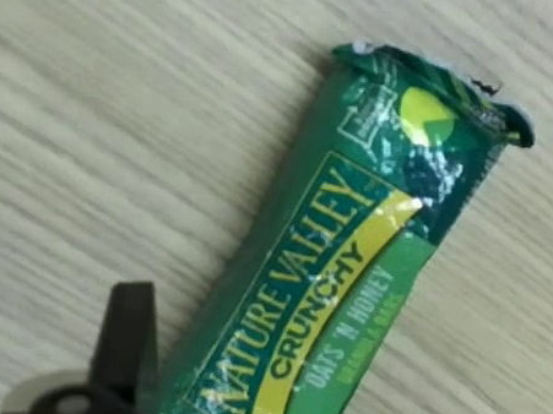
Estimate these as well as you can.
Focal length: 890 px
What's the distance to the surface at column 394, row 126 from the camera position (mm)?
198 millimeters
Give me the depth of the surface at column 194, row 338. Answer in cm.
21.2 centimeters
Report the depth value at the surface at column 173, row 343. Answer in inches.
8.8 inches
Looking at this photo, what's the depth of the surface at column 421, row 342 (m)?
0.243 meters
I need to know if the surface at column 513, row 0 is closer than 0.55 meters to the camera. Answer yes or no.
yes
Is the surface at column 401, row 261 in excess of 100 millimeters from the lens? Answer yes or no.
yes
